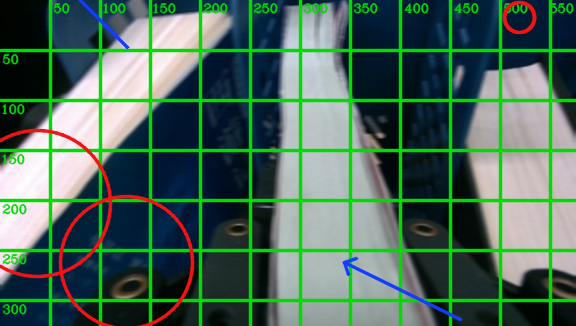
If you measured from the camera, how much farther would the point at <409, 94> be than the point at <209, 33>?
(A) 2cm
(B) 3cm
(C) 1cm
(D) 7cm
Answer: (D)
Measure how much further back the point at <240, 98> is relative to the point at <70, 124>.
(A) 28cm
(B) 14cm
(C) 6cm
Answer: (C)
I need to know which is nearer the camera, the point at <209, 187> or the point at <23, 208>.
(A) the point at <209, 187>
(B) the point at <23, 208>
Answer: (B)
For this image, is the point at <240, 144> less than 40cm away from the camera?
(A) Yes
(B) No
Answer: (A)
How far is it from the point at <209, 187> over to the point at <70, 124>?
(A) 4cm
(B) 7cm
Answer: (B)
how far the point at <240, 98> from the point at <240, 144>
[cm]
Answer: 3cm
